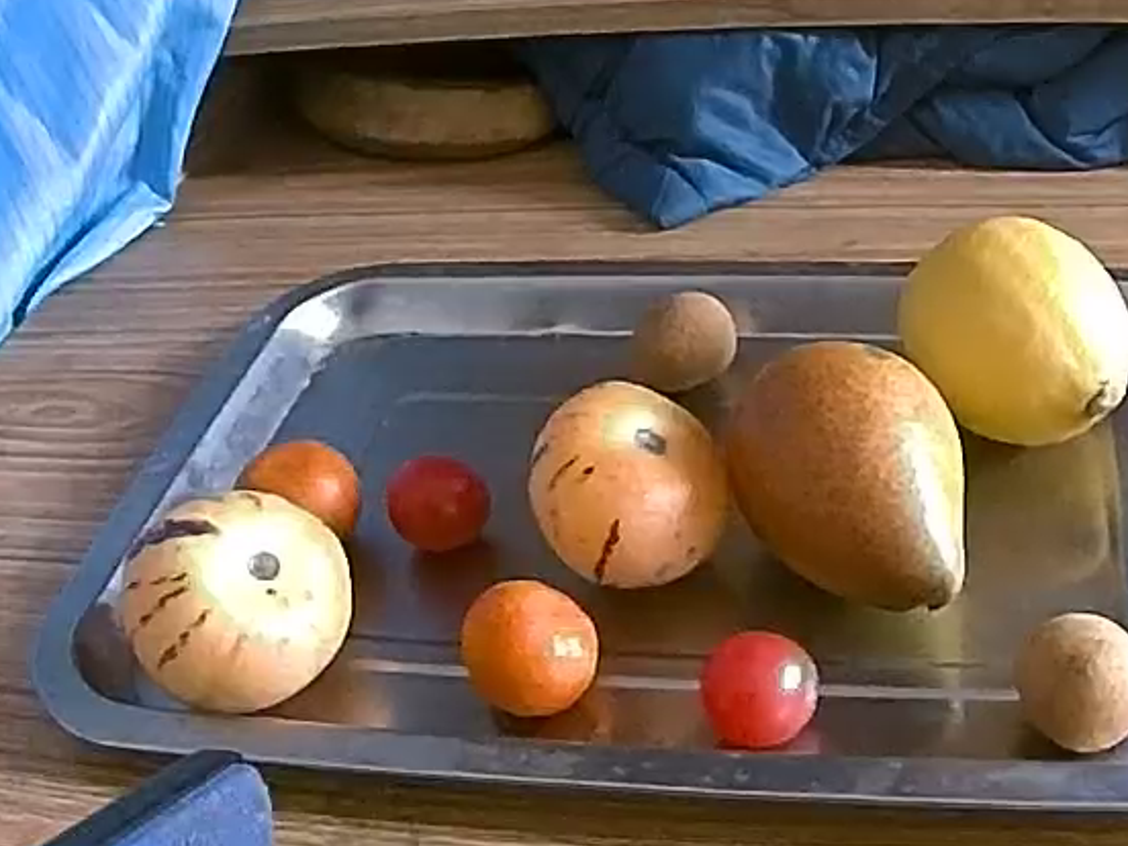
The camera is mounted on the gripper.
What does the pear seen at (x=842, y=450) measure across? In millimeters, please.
My estimate is 52 millimeters.
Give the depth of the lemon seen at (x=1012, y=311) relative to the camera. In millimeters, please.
369 millimeters from the camera.
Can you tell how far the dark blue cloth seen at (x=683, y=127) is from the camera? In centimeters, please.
I'd say 51.4 centimeters.
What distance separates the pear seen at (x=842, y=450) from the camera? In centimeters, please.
32.6 centimeters or so.
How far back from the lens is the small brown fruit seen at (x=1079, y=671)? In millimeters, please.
The camera is 295 millimeters from the small brown fruit seen at (x=1079, y=671).
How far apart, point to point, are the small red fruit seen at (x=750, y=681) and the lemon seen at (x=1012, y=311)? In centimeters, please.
The distance is about 11.9 centimeters.
